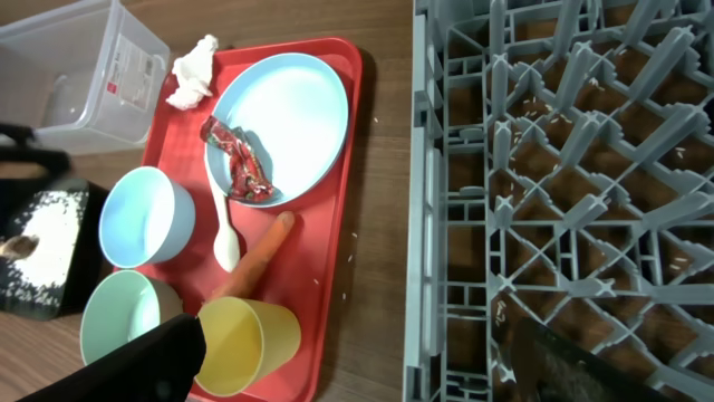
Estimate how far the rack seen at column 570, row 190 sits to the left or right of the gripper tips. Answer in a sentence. Centering the tool tip on the rack seen at column 570, row 190 calls for a sideways translation of 0.179 m to the right.
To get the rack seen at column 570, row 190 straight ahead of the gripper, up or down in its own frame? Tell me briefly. Move down.
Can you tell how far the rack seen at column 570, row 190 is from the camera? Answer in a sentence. The rack seen at column 570, row 190 sits 0.299 m from the camera.
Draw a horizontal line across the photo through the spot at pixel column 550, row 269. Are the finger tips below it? Yes.
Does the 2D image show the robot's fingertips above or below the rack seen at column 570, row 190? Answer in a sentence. In the 2D image, the robot's fingertips are below the rack seen at column 570, row 190.
